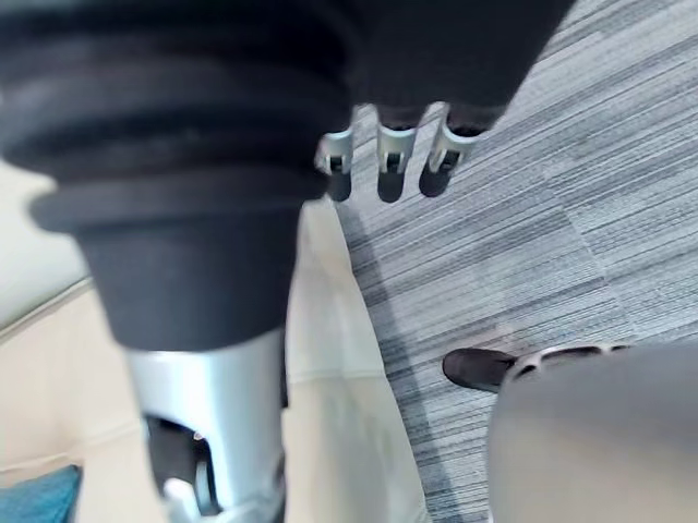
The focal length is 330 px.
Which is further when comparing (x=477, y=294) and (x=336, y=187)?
(x=477, y=294)

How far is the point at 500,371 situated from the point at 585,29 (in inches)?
25.76

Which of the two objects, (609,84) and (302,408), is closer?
(302,408)

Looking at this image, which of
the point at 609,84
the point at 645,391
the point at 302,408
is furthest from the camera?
the point at 609,84

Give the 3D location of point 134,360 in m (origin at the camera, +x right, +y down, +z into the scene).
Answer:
(-0.039, 0.017, 0.063)

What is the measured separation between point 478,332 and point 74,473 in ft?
1.865

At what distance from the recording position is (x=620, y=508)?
0.395 feet

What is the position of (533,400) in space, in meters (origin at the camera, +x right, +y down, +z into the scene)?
(0.117, 0.077, 0.198)

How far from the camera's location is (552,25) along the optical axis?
0.062m

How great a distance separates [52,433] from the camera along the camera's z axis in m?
0.389

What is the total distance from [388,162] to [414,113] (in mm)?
70

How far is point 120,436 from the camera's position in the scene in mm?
338

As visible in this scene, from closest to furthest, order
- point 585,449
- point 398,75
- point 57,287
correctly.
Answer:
point 398,75 < point 585,449 < point 57,287

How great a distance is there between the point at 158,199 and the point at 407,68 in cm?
5.5

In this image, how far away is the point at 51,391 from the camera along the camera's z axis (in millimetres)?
406

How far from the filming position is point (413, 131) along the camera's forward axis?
133 millimetres

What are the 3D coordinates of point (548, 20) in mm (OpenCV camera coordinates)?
(38, -46, 60)

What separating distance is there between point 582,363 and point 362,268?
544 mm

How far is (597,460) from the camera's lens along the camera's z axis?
137mm

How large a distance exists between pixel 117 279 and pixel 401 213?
65.3 centimetres

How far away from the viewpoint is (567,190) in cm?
56.1

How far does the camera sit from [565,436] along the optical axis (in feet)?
0.513
